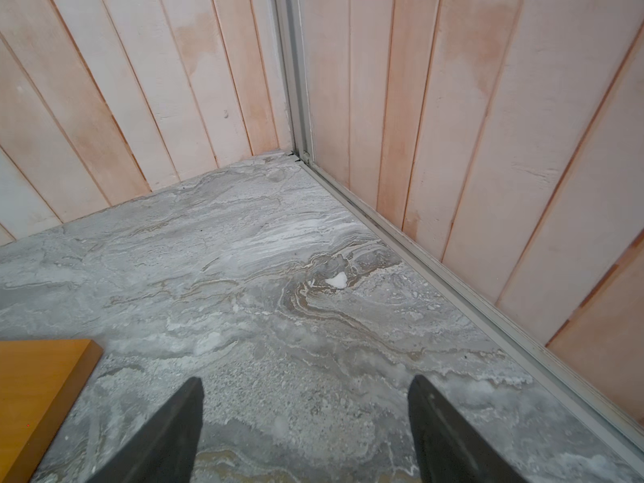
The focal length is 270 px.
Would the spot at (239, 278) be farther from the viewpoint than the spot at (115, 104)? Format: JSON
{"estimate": false}
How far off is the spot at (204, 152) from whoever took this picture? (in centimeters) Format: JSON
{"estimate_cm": 46}
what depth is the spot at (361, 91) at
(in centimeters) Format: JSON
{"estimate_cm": 35}
